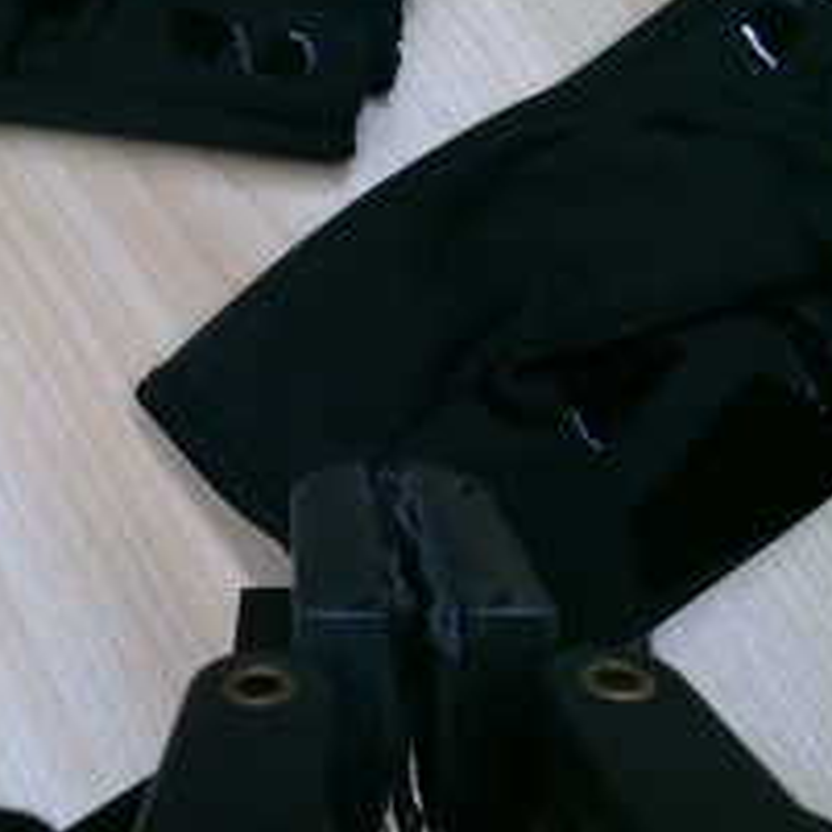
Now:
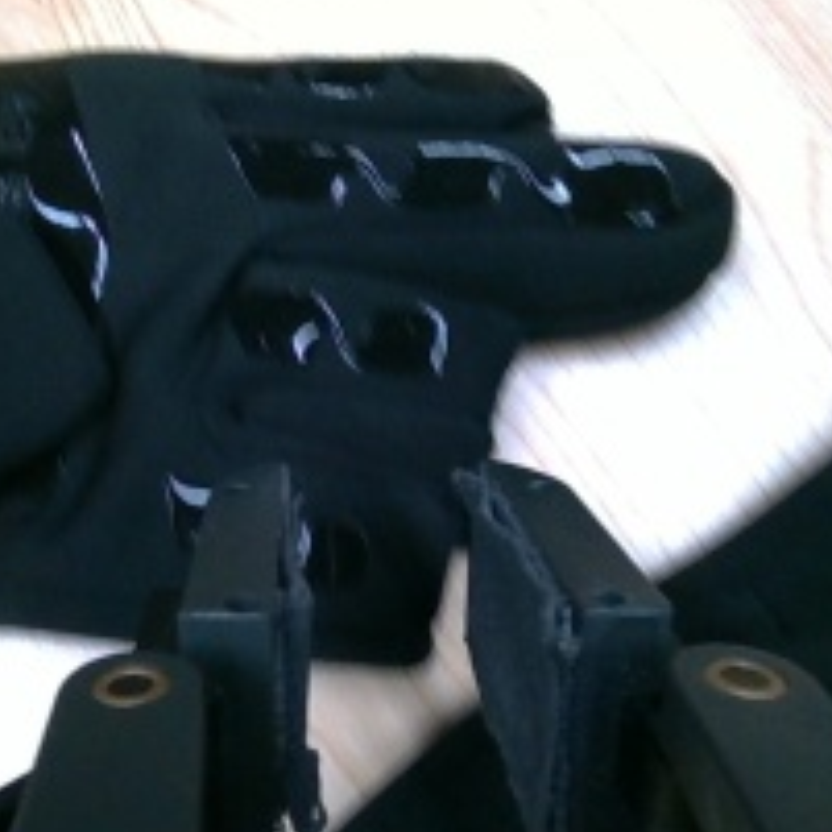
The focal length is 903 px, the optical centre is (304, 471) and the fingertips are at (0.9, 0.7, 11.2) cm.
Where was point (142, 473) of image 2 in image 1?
out of view
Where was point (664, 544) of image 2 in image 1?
[511, 86]
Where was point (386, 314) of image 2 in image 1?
out of view
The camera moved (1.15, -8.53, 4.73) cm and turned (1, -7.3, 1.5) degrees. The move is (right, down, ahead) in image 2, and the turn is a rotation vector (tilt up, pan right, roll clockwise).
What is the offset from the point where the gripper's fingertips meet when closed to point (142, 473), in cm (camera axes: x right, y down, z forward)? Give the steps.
Same point in image 1: out of view, so can't triangulate
Estimated depth ≈ 12.3 cm
Right of the camera = (x - centre x) * depth / focal length = (142 - 304) * 12.3 / 903 = -2.2 cm
Down from the camera = (y - centre y) * depth / focal length = (473 - 471) * 12.3 / 903 = 0.0 cm
From the fingertips = (right, down, depth) - fingertips = (-2.2, 0.0, 12.3) - (0.9, 0.7, 11.2) = (-3.1, -0.7, 1.1) cm
Is that point where the fingertips would close? maybe
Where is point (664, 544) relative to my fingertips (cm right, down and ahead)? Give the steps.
Same point in image 1: (511, 86)
Lens distortion: small
With the camera's turn undone = (511, 86) rotated by (-1, 7.3, -1.5) degrees = (624, 83)
Parallax in y = 83 - 544 = -461 px
Pixels from centre = 83 - 471 = -388 px
Depth = (focal length * move down - pixels from centre * move ahead) / parallax = (903 * (-8.53) - (-388) * 4.73) / (-461) = (-7702.59 - (-1835.24)) / (-461) = -5867.35 / (-461) = 12.7 cm
Right of the camera = (x - centre x) * depth / focal length = (664 - 304) * 12.7 / 903 = 5.1 cm
Down from the camera = (y - centre y) * depth / focal length = (544 - 471) * 12.7 / 903 = 1.0 cm
From the fingertips = (right, down, depth) - fingertips = (5.1, 1.0, 12.7) - (0.9, 0.7, 11.2) = (4.2, 0.3, 1.5) cm
Is that point where the fingertips would close? maybe
